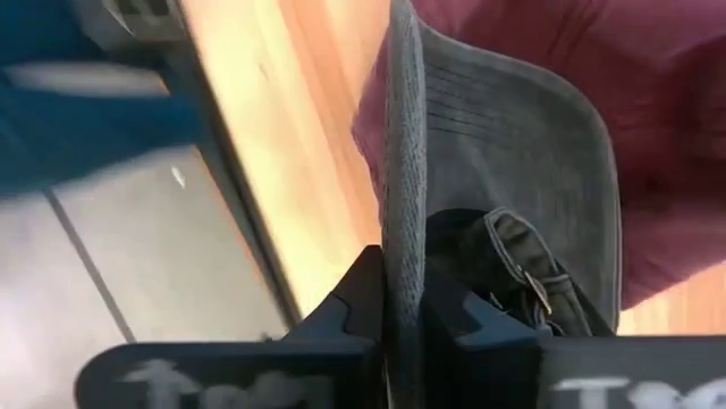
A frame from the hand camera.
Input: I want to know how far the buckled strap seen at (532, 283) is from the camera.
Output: Somewhere near 144 millimetres.
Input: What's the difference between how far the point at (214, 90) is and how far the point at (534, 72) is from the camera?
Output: Estimated 53 millimetres.
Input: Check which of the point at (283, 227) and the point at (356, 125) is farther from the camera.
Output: the point at (283, 227)
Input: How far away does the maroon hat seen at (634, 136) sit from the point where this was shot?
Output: Estimated at 160 millimetres.
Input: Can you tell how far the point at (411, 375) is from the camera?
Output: The point at (411, 375) sits about 76 millimetres away.
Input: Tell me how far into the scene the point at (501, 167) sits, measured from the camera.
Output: Roughly 169 millimetres from the viewpoint.
